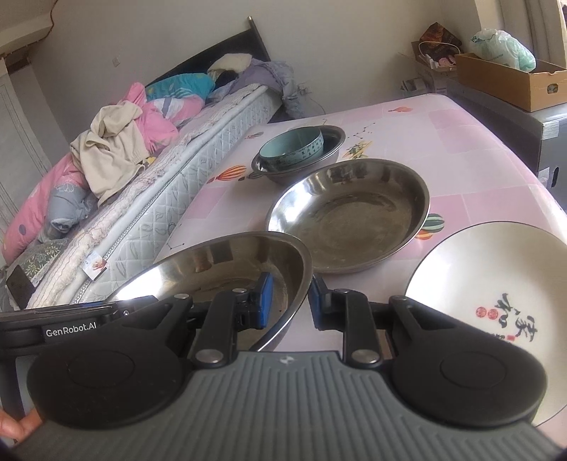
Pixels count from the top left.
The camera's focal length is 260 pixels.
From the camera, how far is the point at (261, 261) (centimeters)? Approximately 18.8 centimeters.
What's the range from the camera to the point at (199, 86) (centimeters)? Approximately 153.6 centimeters.
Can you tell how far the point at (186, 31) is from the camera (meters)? It's about 1.658 meters away.
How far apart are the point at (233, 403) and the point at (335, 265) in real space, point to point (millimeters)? I'd say 241 millimeters.
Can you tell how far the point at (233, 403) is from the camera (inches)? Roughly 1.6 inches from the viewpoint.
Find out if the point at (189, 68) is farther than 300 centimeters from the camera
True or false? false
